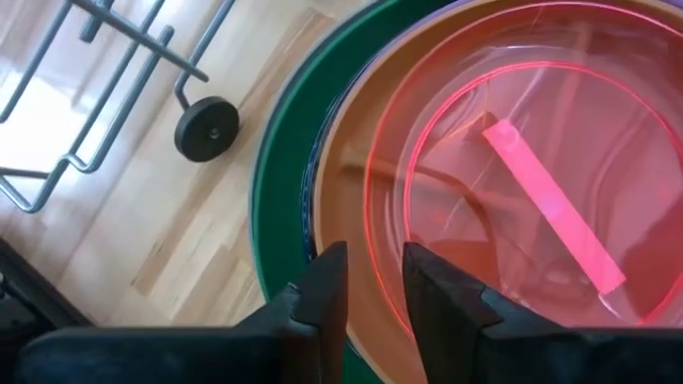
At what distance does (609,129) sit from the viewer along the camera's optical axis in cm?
14.1

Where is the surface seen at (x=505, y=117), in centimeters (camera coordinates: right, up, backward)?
(6.9, 3.3, -14.8)

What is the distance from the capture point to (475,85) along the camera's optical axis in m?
0.151

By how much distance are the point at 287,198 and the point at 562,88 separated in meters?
0.141

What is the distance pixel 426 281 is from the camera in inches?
3.20

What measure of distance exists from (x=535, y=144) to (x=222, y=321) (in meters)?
0.217

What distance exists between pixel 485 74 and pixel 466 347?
0.125 m

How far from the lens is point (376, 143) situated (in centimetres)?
15.4

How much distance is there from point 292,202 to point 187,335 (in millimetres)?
159

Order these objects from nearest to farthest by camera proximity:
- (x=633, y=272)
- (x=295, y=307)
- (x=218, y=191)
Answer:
1. (x=295, y=307)
2. (x=633, y=272)
3. (x=218, y=191)

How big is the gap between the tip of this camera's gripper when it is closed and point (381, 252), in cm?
4.1

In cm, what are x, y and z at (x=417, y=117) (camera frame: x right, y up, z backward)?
(3.2, 3.4, -15.3)

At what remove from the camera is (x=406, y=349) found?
14.1cm

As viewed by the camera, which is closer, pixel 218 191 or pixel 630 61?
pixel 630 61

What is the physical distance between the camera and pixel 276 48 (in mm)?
233

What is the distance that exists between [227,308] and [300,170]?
0.115m

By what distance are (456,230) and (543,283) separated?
0.041 meters

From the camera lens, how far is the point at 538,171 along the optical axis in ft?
0.474

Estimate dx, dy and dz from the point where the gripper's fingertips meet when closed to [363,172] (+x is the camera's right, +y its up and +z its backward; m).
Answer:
(-0.002, 0.029, -0.044)

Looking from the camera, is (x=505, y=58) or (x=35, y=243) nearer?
(x=505, y=58)

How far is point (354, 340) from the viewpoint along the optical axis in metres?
0.139

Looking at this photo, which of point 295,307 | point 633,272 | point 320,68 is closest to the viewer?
point 295,307

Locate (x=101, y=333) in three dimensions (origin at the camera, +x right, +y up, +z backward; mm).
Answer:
(-24, -14, -34)

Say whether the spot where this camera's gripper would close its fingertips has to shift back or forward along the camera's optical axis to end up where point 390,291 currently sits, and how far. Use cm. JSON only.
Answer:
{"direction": "forward", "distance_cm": 3.7}

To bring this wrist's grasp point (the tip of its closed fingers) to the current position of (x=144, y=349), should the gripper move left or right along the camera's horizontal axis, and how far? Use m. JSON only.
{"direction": "left", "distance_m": 0.030}

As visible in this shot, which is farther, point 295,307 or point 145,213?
point 145,213

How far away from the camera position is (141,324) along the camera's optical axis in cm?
25.0
